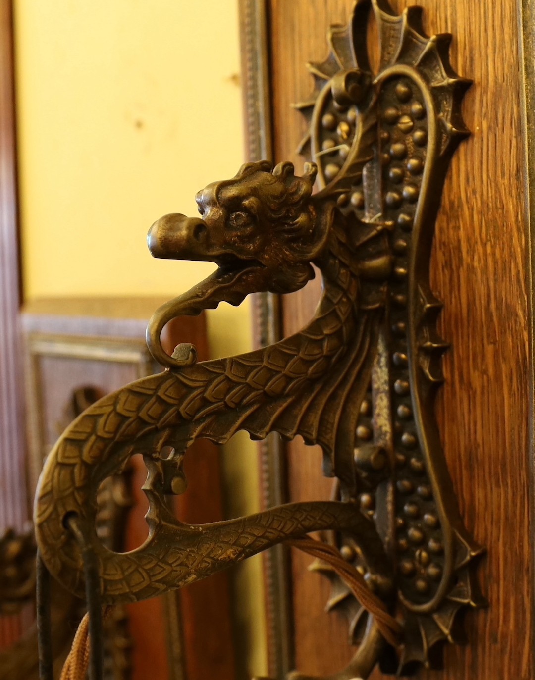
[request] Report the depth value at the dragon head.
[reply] Approx. 0.568 m.
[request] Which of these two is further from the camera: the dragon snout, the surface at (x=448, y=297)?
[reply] The surface at (x=448, y=297).
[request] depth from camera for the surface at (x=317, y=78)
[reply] Approx. 0.690 m.
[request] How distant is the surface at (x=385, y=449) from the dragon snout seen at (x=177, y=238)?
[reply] Approx. 0.180 m.
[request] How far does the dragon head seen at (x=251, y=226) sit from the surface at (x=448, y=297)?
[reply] Approx. 0.125 m.
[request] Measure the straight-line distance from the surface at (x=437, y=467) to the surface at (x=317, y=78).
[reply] Approx. 0.221 m.
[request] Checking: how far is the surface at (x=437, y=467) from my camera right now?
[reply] Approx. 0.643 m.
